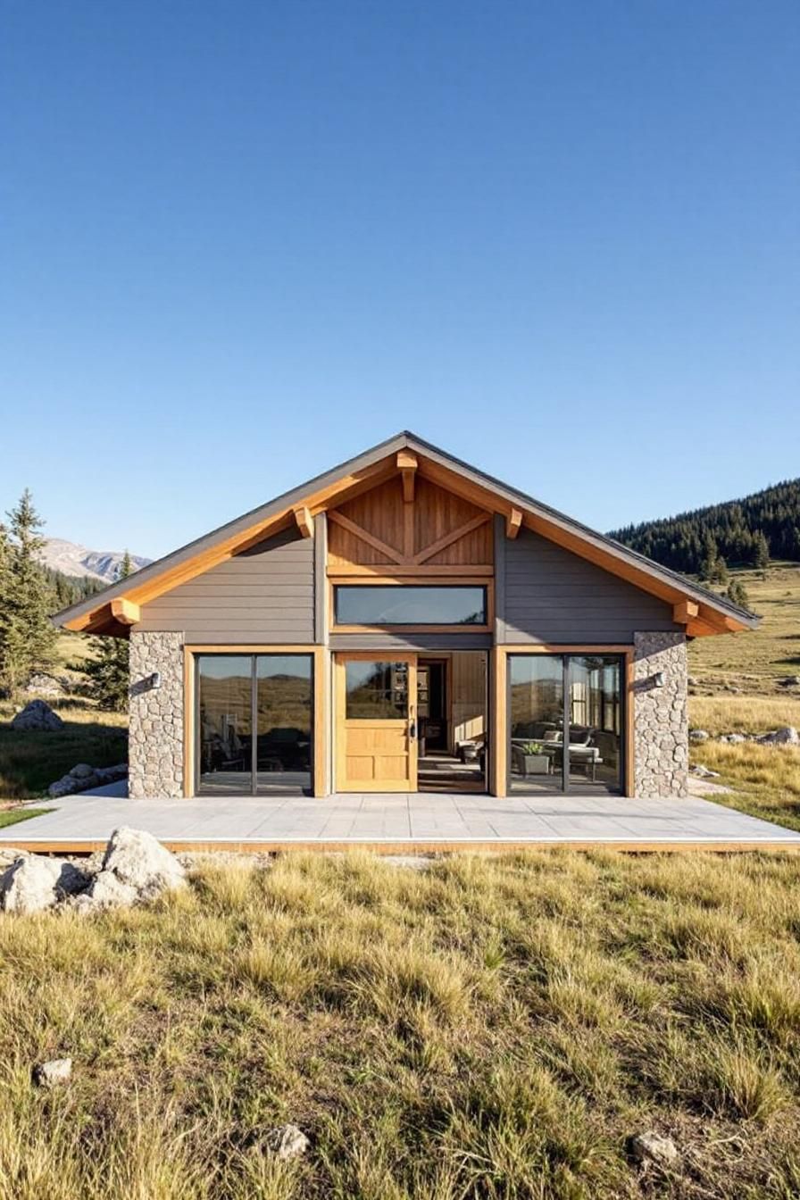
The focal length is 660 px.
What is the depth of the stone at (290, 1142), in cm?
300.0
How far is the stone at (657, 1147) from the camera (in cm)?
294.7
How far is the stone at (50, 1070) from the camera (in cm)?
349.6
